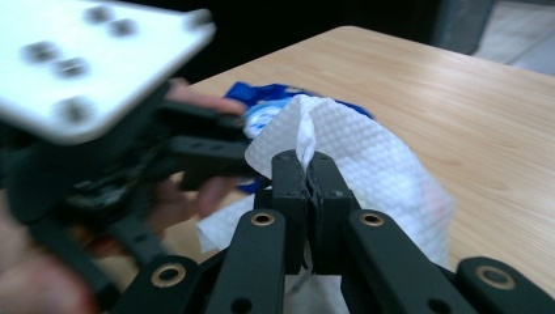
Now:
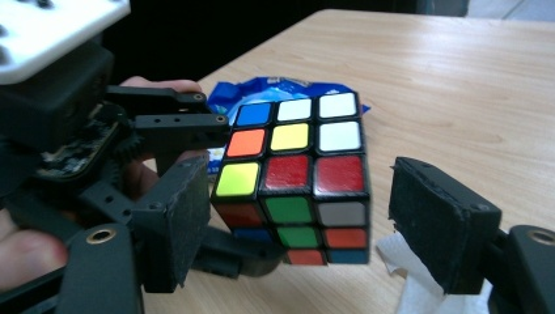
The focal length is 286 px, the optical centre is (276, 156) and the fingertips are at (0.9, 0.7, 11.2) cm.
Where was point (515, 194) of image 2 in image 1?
[513, 243]
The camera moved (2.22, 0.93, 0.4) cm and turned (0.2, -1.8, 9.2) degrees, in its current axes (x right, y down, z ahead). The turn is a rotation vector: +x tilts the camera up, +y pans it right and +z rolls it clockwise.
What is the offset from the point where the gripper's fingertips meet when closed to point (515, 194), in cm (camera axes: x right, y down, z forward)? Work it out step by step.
Match in image 1: (513, 243)
Lens distortion: small
Without the rotation = (513, 243) rotated by (-0.2, 1.8, -9.2) degrees = (540, 206)
Disparity in x = 540 - 515 = 25 px
Pixels from centre = 540 - 276 = 264 px
Depth = (focal length × move right - pixels from centre × move ahead) / disparity = (286 × 2.22 - 264 × 0.4) / 25 = (634.92 - 105.6) / 25 = 529.32 / 25 = 21.2 cm
Right of the camera ≈ 17.9 cm
Down from the camera ≈ 2.8 cm
From the fingertips = (right, down, depth) - fingertips = (17.9, 2.8, 21.2) - (0.9, 0.7, 11.2) = (17.0, 2.1, 10.0) cm
Would the fingertips close on that exact spot? no
